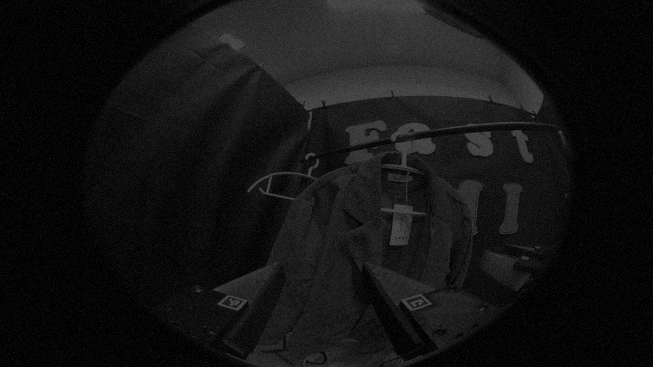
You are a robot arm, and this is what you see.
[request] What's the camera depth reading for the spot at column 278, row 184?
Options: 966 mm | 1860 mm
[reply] 966 mm
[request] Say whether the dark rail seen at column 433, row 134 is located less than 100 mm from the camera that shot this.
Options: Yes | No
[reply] No
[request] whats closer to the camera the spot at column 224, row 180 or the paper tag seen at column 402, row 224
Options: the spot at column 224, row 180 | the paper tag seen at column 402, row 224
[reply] the paper tag seen at column 402, row 224
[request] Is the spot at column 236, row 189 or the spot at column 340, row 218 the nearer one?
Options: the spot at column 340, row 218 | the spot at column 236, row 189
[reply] the spot at column 340, row 218
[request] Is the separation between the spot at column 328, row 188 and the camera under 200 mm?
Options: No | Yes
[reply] No
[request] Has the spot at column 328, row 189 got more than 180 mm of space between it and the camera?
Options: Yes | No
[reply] Yes
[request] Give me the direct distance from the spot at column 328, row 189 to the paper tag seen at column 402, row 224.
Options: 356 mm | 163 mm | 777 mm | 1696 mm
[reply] 163 mm
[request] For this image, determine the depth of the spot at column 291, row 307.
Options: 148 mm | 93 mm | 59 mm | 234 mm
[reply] 234 mm
